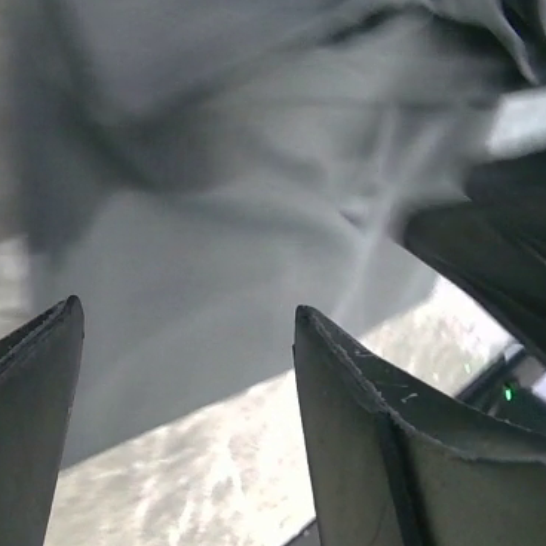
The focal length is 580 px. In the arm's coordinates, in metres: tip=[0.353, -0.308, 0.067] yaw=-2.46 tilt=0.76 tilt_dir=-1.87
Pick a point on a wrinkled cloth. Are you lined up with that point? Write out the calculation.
Wrinkled cloth: at (260, 68)
Going straight down, the gripper lands at: (90, 239)
Error right in the picture ≈ 0.065 m
Error up in the picture ≈ 0.047 m
Picture right, in the arm's axes = (cos(yaw), sin(yaw)) = (cos(-2.46), sin(-2.46)) = (-0.777, -0.630)
Picture up, in the arm's axes = (-sin(yaw), cos(yaw)) = (0.630, -0.777)
Move = error right × picture right + error up × picture up = 0.065 × (-0.777, -0.630) + 0.047 × (0.630, -0.777) = (-0.021, -0.077) m
Target = tip + move = (0.353, -0.308) + (-0.021, -0.077) = (0.332, -0.385) m
Distance to move = √((-0.021)² + (-0.077)²) = 0.080 m
Lined up (within 0.02 m)? 0.080 ≥ 0.02, so no
